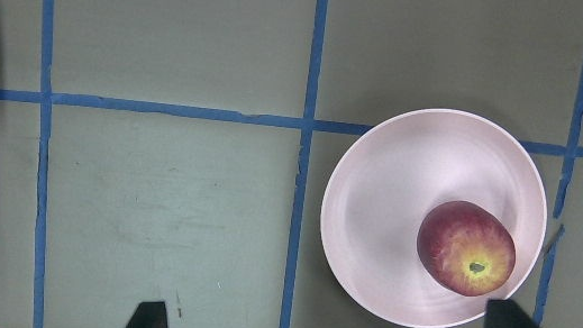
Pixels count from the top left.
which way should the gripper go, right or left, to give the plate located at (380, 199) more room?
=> Left
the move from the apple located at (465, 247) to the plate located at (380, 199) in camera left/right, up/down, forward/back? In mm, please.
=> Left by 56 millimetres / up by 37 millimetres / forward by 63 millimetres
